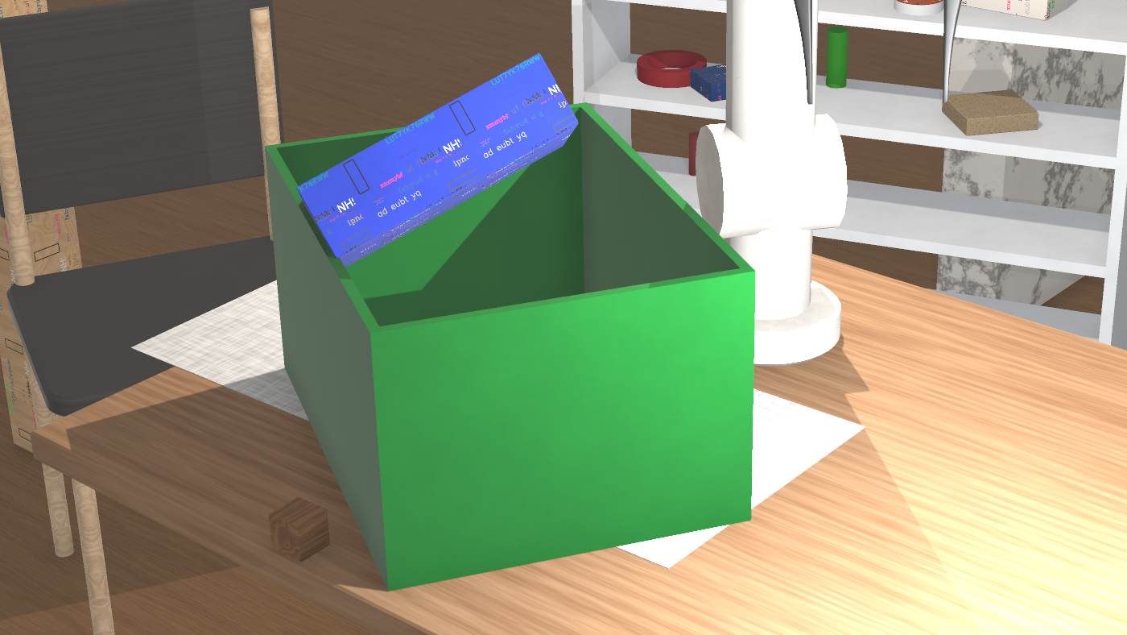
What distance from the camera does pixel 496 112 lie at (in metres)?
1.66

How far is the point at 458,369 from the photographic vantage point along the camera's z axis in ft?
5.13

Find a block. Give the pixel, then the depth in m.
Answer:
(299, 529), 1.653 m

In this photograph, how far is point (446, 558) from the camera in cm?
162.9

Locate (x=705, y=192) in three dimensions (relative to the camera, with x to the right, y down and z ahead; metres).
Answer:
(0.130, -0.115, 1.947)

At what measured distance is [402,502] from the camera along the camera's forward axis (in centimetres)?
159.6

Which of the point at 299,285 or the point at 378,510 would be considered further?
the point at 299,285

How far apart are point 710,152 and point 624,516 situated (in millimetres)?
401

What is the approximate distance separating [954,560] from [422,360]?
0.45 metres

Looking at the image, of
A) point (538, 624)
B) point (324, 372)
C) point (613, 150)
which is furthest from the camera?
point (613, 150)

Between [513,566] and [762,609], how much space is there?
200 mm

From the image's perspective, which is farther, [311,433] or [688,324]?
[311,433]

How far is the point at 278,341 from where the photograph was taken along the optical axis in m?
2.02

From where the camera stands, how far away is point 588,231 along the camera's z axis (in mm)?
1983

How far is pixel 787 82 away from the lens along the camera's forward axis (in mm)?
1859

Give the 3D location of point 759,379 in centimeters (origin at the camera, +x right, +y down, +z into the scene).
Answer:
(17.8, 5.7, 192.5)

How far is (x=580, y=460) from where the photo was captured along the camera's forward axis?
5.350 feet

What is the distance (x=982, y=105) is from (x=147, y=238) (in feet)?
6.59
